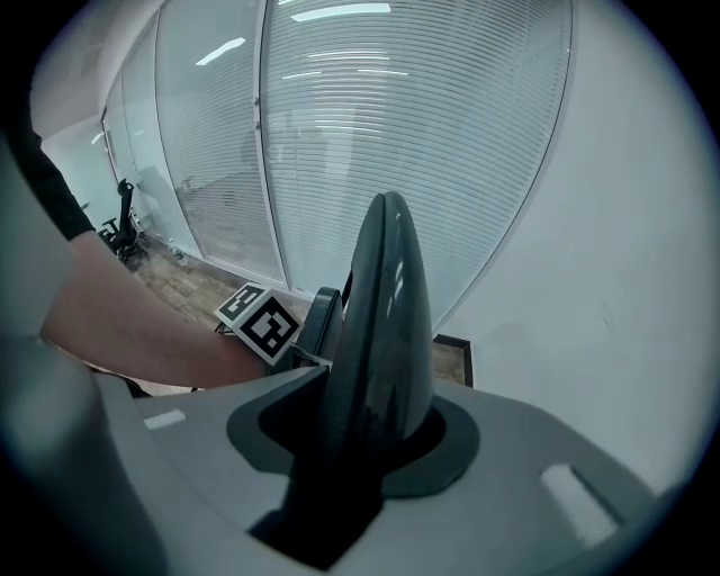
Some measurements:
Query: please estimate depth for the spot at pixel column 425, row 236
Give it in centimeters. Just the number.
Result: 71.7
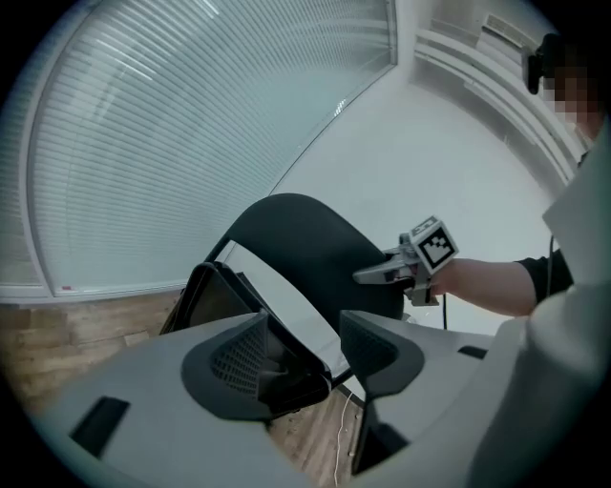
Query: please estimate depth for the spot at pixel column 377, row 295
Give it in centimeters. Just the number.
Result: 26.7
